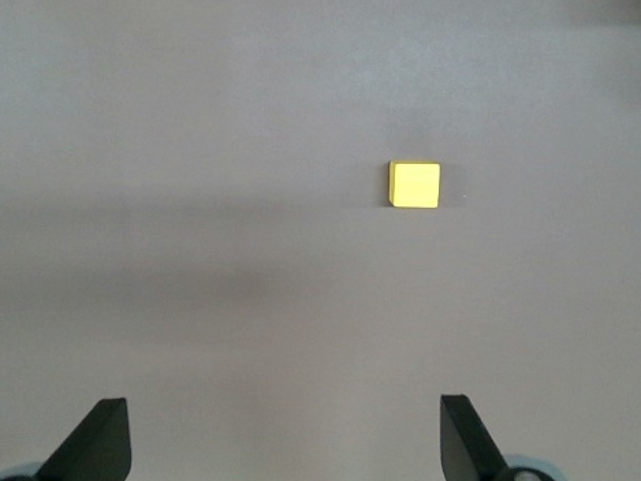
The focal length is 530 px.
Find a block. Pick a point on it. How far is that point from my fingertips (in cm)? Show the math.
Where the fingertips would meet: pixel (285, 406), depth: about 16.4 cm
Block: pixel (414, 185), depth: about 59.6 cm
Forward = object depth - fingertip depth = 59.6 - 16.4 = 43.2 cm
Right of the fingertips: about 11.7 cm
Down from the fingertips: about -9.2 cm
Total distance = sqrt(forward^2 + right^2 + down^2) = sqrt(43.2^2 + 11.7^2 + (-9.2)^2) = 45.7 cm
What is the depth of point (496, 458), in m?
0.114
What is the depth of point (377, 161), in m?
0.637
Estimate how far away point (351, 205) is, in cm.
64.6
